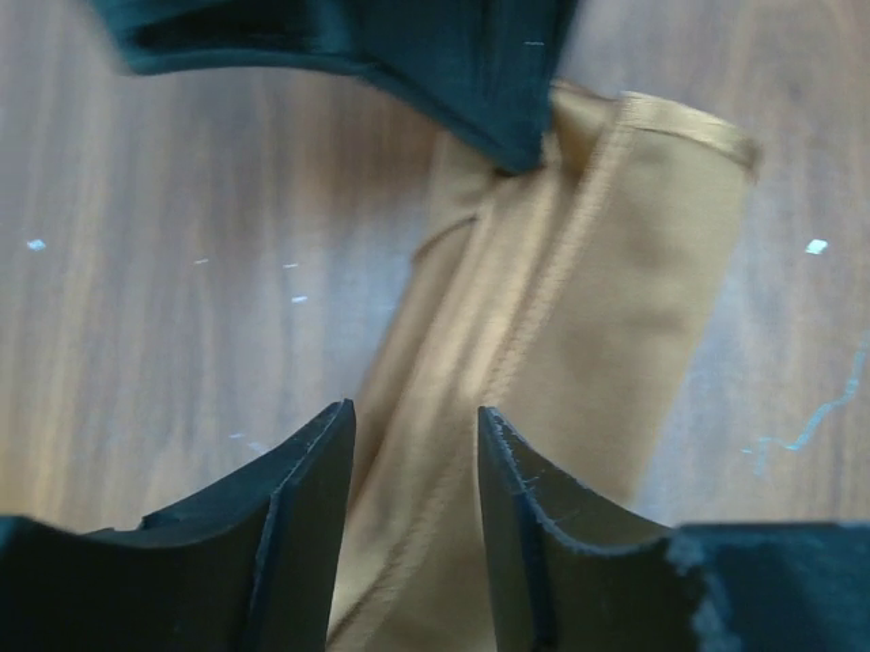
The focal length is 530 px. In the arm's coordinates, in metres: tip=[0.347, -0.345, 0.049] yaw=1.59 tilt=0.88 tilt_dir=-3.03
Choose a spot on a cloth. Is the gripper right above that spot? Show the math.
Cloth: pixel (558, 304)
Going straight down, the gripper lands at: (426, 406)
Offset right in the picture ≈ 0.043 m
Offset up in the picture ≈ 0.034 m
Picture right, in the arm's axes = (cos(yaw), sin(yaw)) = (cos(1.59), sin(1.59)) = (-0.019, 1.000)
Picture up, in the arm's axes = (-sin(yaw), cos(yaw)) = (-1.000, -0.019)
Move = offset right * picture right + offset up * picture up = 0.043 * (-0.019, 1.000) + 0.034 * (-1.000, -0.019) = (-0.035, 0.042) m
Target = tip + move = (0.347, -0.345) + (-0.035, 0.042) = (0.312, -0.303) m
Distance to move = sqrt((-0.035)^2 + 0.042^2) = 0.055 m
Lined up (within 0.02 m)? 0.055 >= 0.02, so no
